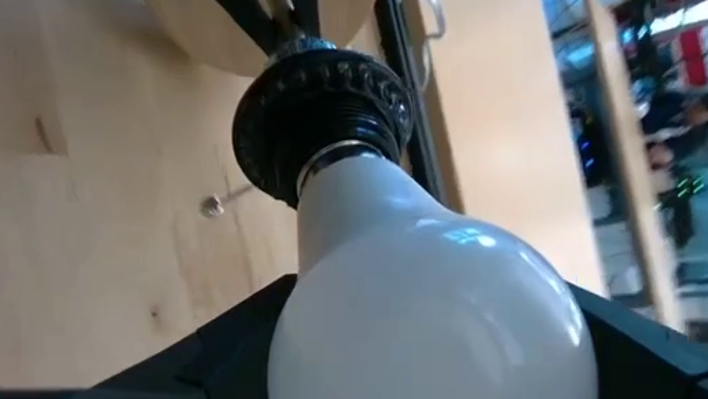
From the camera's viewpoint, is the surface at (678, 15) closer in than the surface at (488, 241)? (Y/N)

N

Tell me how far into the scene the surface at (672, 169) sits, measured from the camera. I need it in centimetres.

278.1

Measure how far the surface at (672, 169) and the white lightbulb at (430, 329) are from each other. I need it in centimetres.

341.6

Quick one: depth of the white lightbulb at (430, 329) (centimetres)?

6.2

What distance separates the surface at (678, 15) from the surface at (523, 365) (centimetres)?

345.4

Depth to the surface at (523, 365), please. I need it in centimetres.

6.1

